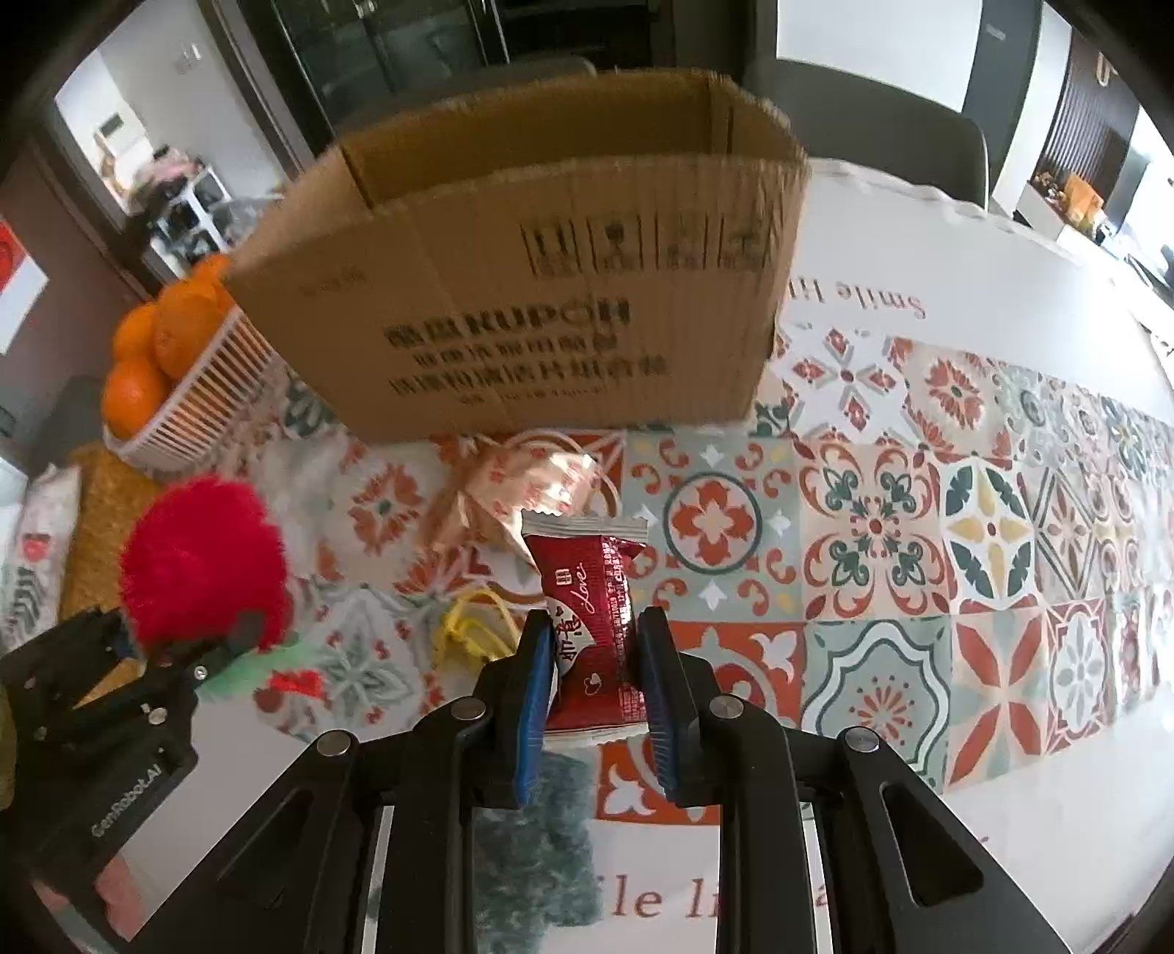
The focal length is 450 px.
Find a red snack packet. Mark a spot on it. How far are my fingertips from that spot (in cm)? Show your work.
Where the fingertips would meet: at (597, 630), depth: about 12.9 cm
Red snack packet: at (580, 555), depth: about 12.0 cm
Forward = object depth - fingertip depth = 12.0 - 12.9 = -0.9 cm
Right of the fingertips: about -0.5 cm
Down from the fingertips: about -2.3 cm
Total distance = sqrt(forward^2 + right^2 + down^2) = sqrt((-0.9)^2 + (-0.5)^2 + (-2.3)^2) = 2.5 cm
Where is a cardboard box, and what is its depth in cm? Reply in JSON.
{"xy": [569, 253], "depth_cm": 13.5}
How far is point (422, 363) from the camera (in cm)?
19.0
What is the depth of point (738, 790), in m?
0.05
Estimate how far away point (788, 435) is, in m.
0.23
